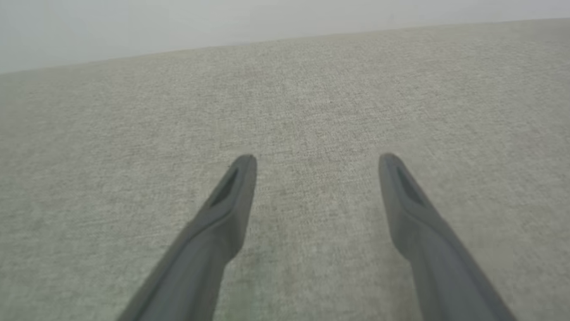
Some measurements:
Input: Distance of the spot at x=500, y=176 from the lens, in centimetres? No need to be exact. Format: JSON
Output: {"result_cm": 13}
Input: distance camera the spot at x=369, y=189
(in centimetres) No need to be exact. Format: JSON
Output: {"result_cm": 14}
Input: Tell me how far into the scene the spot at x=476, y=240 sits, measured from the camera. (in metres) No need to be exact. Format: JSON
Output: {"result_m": 0.11}
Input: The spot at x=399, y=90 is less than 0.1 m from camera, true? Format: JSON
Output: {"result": false}
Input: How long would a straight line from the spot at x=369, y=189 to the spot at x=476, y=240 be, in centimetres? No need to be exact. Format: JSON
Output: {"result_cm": 5}
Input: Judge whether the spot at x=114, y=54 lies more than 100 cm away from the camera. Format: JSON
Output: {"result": false}
